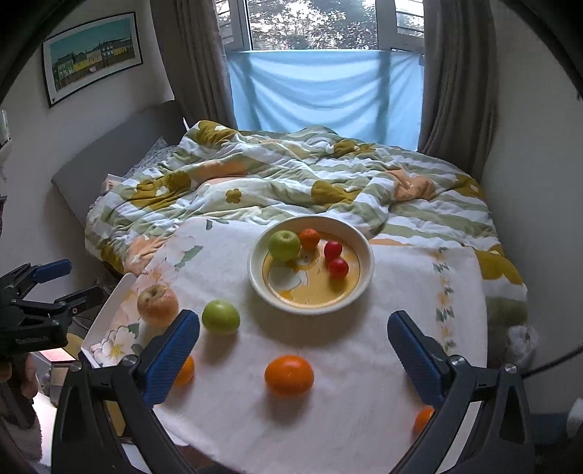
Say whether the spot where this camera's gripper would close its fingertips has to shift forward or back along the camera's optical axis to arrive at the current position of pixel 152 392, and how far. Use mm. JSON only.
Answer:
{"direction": "back", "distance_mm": 71}

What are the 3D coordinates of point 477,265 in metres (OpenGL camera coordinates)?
(0.355, -0.030, -0.318)

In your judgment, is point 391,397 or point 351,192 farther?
point 351,192

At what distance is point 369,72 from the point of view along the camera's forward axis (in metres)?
0.989

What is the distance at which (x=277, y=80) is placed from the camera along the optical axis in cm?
119.8

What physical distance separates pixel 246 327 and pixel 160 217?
2.551 feet

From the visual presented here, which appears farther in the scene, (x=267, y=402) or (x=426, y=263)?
(x=426, y=263)

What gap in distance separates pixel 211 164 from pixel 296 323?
2.851 ft

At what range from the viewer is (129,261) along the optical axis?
27.84 inches

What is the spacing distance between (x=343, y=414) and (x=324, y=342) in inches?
4.15

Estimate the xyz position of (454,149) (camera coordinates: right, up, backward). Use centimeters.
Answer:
(98.2, 60.4, -98.9)

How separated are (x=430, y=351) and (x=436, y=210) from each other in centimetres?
83.8

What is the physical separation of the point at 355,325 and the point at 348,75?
4.692 feet

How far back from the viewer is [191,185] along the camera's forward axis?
0.959 m

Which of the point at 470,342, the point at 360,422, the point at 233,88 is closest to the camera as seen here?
the point at 360,422

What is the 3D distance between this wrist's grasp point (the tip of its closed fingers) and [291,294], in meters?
0.212

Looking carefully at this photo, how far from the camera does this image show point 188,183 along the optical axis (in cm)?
95.5

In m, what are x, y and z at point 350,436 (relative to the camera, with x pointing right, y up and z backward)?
(0.071, -0.228, -0.194)

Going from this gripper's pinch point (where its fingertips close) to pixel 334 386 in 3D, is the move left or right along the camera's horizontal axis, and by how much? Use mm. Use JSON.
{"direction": "right", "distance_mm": 54}

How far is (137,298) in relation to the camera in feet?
1.171

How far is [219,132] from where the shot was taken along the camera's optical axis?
3.318ft

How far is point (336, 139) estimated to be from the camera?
1.121m

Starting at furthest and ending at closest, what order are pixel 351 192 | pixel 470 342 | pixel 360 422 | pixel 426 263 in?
pixel 351 192
pixel 426 263
pixel 470 342
pixel 360 422

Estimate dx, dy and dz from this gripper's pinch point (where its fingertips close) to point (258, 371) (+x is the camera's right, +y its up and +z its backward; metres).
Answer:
(-0.045, -0.127, -0.137)

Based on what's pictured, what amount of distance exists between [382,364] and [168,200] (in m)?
1.042

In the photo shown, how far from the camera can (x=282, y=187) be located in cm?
81.7

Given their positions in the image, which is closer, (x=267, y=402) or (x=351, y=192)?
(x=267, y=402)
